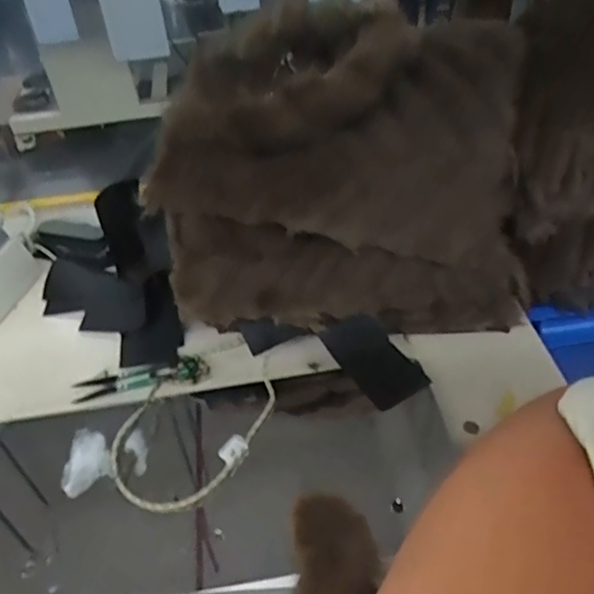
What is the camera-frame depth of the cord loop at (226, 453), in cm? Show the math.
Opposite edges: (264, 366), (150, 512)
True span parallel to the image plane ≈ 13.9 cm
Span in the image = √((264 - 150)² + (512 - 366)²) = 185 px
Focal length ≈ 580 px
Depth = focal length · true span / span in the image = 580 · 13.9 / 185 = 43.6 cm
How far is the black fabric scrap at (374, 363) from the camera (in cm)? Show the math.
Opposite edges: (340, 321), (408, 398)
True span parallel to the image plane ≈ 8.3 cm
Span in the image = √((408 - 340)² + (398 - 321)²) = 103 px
Depth = focal length · true span / span in the image = 580 · 8.3 / 103 = 46.7 cm
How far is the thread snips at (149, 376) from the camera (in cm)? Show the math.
Opposite edges: (74, 388), (208, 365)
True span parallel to the image plane ≈ 11.7 cm
Span in the image = √((208 - 74)² + (388 - 365)²) = 136 px
Depth = focal length · true span / span in the image = 580 · 11.7 / 136 = 49.9 cm
